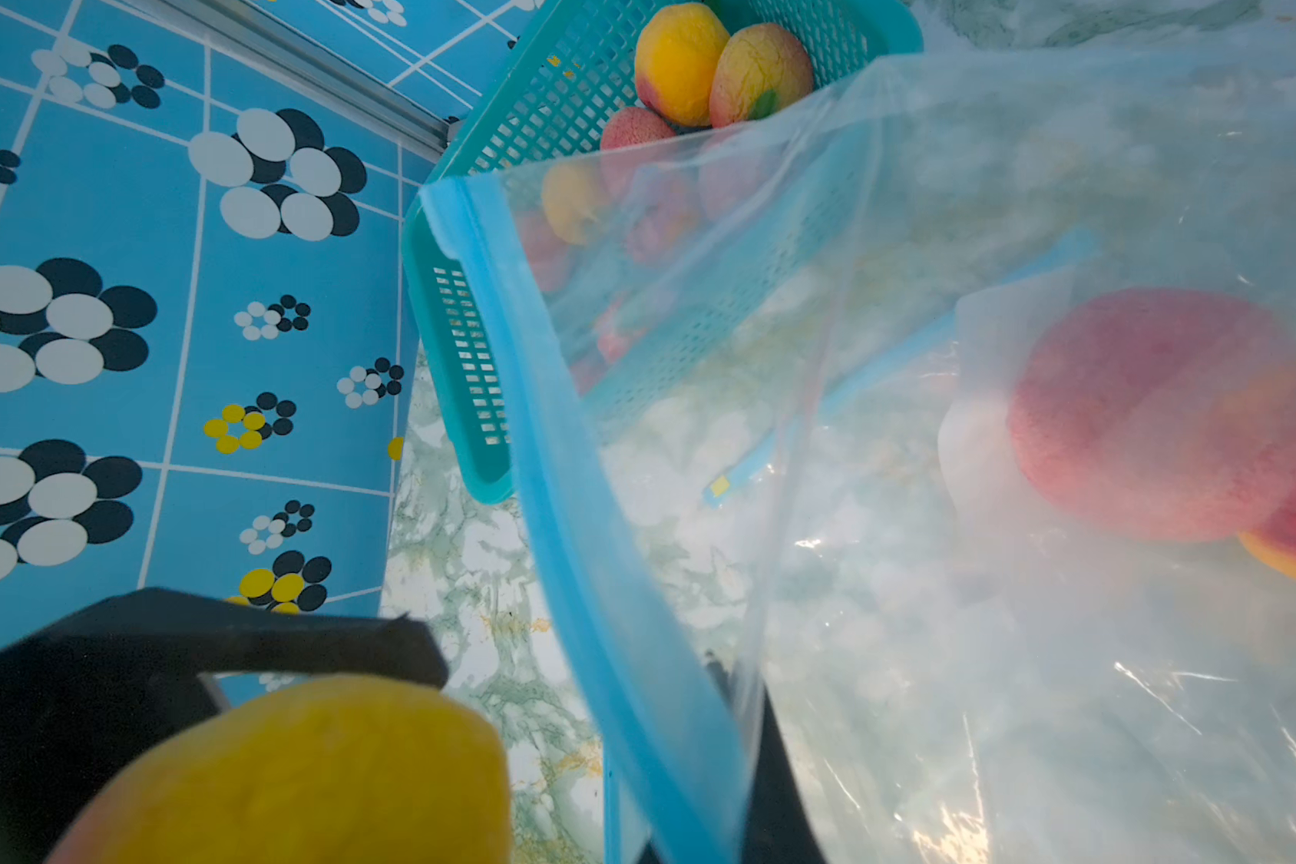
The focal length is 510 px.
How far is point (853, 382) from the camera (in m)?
0.310
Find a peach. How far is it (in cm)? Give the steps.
Pixel: (767, 73)
Opposite edges: (712, 82), (810, 60)
Size in pixels = sqrt((810 - 712)**2 + (82 - 60)**2) = 100 px
Physical size ~ 6.2 cm
Distance from the camera = focal length * physical size / size in pixels = 510 * 6.2 / 100 = 31.6 cm
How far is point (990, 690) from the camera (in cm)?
25.6
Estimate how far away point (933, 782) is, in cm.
26.5
